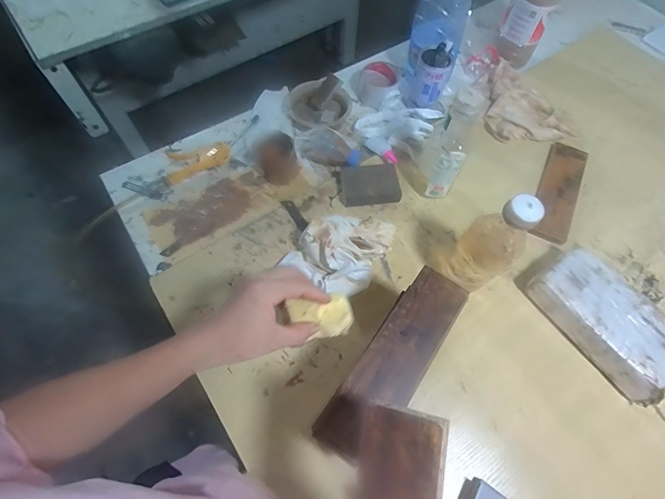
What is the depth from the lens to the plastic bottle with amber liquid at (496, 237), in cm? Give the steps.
Edges: (453, 282), (537, 198)
Real size across the line of sight: about 16.0 cm
Size in the image = sqrt((537 - 453)^2 + (282 - 198)^2) = 119 px
Focal length: about 370 px
Depth = focal length * real size / size in the image = 370 * 16.0 / 119 = 49.7 cm
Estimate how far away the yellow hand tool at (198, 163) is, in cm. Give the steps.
Edges: (170, 158), (230, 146)
Real size across the line of sight: about 11.6 cm
Size in the image = sqrt((230 - 170)^2 + (158 - 146)^2) = 61 px
Depth = focal length * real size / size in the image = 370 * 11.6 / 61 = 70.4 cm
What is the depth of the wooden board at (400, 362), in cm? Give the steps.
Edges: (450, 280), (335, 451)
Real size across the line of sight: about 22.0 cm
Size in the image = sqrt((450 - 335)^2 + (451 - 280)^2) = 206 px
Depth = focal length * real size / size in the image = 370 * 22.0 / 206 = 39.5 cm
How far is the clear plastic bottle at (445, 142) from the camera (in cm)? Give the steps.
Edges: (476, 89), (422, 196)
Real size across the line of sight: about 18.7 cm
Size in the image = sqrt((476 - 422)^2 + (196 - 89)^2) = 120 px
Depth = focal length * real size / size in the image = 370 * 18.7 / 120 = 57.7 cm
